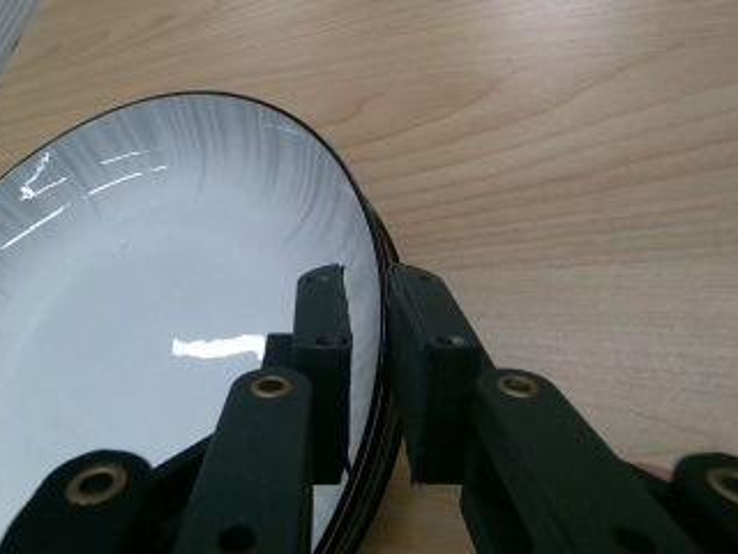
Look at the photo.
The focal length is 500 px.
The top plate at pixel column 125, row 289 lies at roughly 16.9 cm from the camera.
The point at column 711, row 439 has a depth from the camera of 13.0 cm.
Given the point at column 467, row 176 and the point at column 453, row 388, the farther one from the lens is the point at column 467, row 176.
The point at column 644, row 54 appears at a camera distance of 18.7 cm.
From the lens, the point at column 462, row 93 is about 20.2 cm away.
Of the point at column 669, row 442 and the point at column 3, row 437, the one in front from the camera's view is the point at column 669, row 442.
